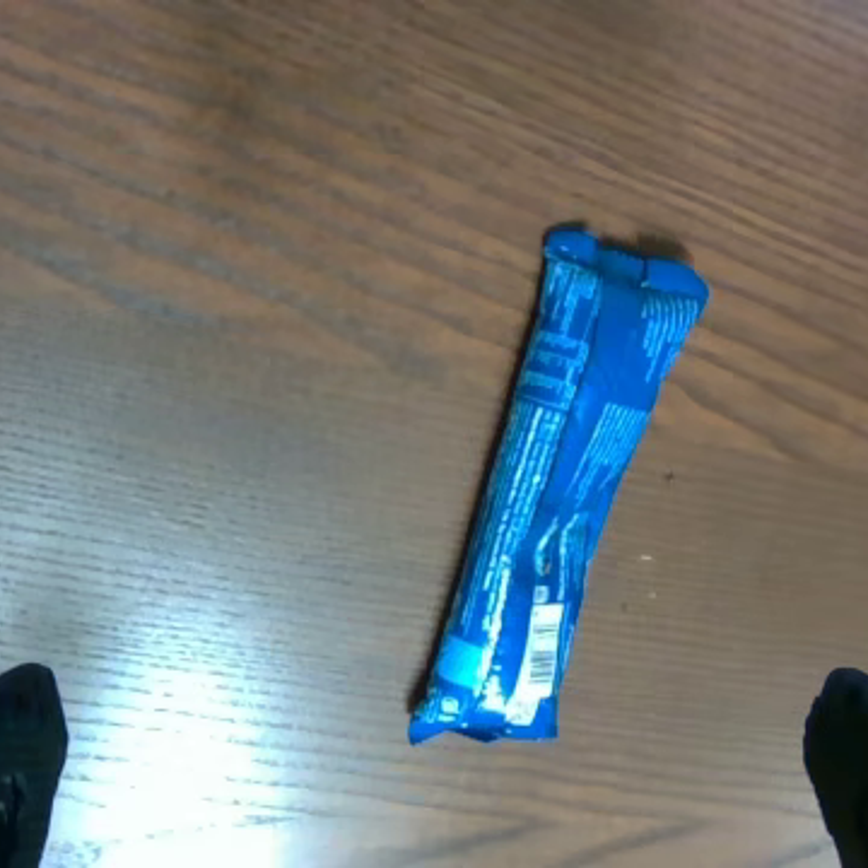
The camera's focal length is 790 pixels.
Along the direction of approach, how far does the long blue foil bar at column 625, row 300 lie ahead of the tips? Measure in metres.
0.192
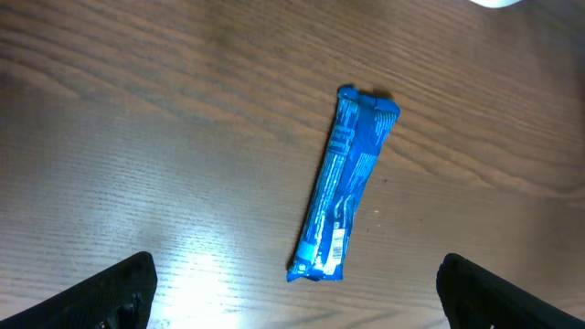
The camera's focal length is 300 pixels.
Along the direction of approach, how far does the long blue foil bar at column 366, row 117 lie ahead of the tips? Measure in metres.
0.190
